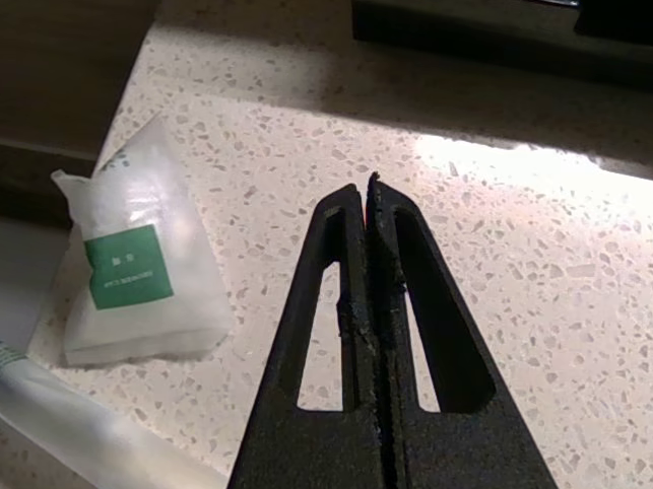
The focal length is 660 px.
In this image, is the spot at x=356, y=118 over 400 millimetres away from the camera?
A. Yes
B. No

B.

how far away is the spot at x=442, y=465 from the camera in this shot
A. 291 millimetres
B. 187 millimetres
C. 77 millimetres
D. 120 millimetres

C.

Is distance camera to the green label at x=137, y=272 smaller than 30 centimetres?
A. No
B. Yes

B.

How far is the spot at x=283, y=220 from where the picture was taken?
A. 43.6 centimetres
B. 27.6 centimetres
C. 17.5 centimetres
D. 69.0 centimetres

B.

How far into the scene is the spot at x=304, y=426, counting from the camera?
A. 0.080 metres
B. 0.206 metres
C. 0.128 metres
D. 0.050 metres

A.

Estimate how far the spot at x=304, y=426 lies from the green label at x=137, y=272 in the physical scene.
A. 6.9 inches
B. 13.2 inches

A.

